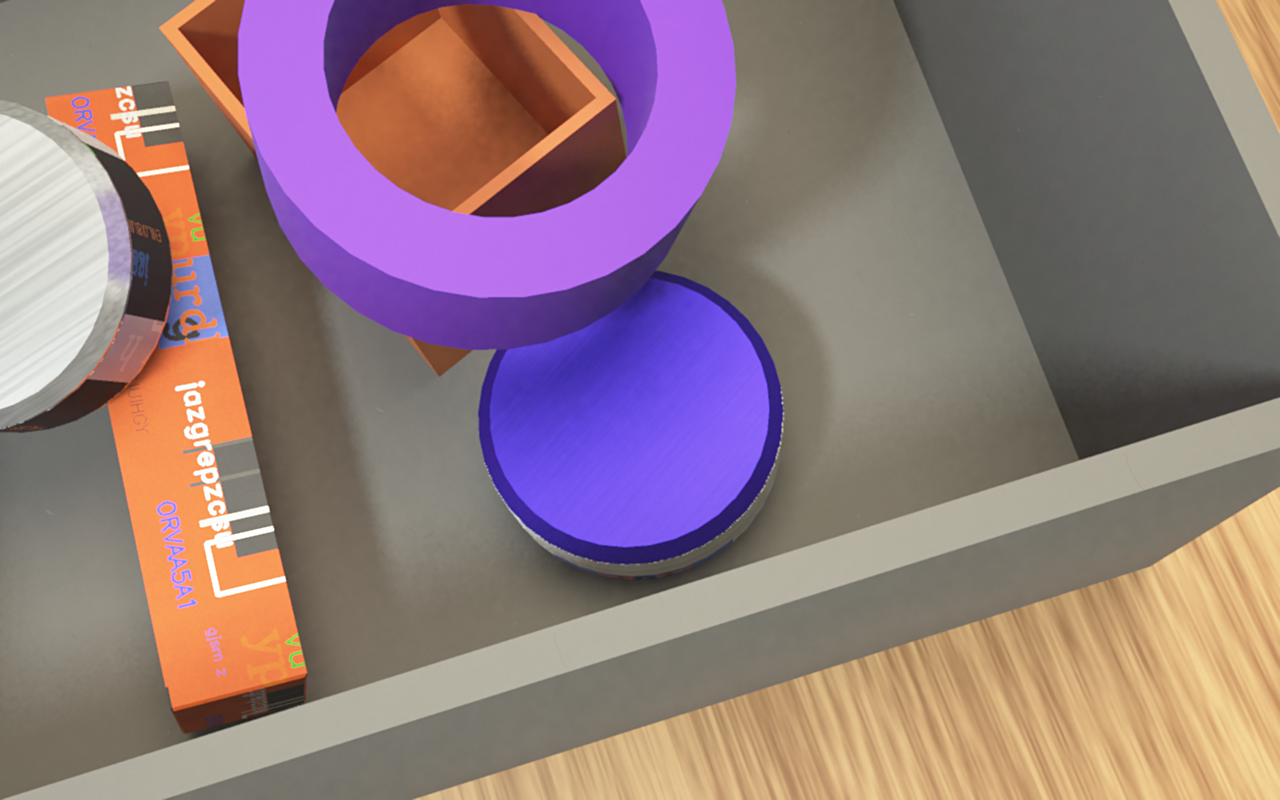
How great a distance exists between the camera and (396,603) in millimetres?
426

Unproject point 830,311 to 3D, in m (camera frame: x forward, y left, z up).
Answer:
(0.441, -0.058, 0.027)

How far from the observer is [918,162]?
452 mm

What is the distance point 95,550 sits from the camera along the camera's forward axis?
43.6 cm

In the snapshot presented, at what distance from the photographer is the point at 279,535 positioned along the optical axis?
43.4cm

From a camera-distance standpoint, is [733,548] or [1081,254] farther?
[733,548]

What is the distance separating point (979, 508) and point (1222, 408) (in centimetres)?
8.9

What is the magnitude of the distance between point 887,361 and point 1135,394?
90 mm

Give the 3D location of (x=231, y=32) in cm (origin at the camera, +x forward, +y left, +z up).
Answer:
(40.9, 11.5, 10.3)

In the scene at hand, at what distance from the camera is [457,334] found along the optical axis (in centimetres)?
35.3

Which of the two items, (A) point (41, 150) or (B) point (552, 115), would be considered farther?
(B) point (552, 115)

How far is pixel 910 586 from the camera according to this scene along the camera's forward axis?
28.4 cm

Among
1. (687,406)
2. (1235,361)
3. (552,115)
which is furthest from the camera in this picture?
(552,115)

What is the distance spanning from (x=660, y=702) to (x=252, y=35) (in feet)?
0.602

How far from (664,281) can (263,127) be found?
130mm

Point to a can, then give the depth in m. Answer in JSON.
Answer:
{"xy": [637, 432], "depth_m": 0.398}

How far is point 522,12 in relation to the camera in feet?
1.269

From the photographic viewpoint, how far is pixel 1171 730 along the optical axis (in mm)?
404
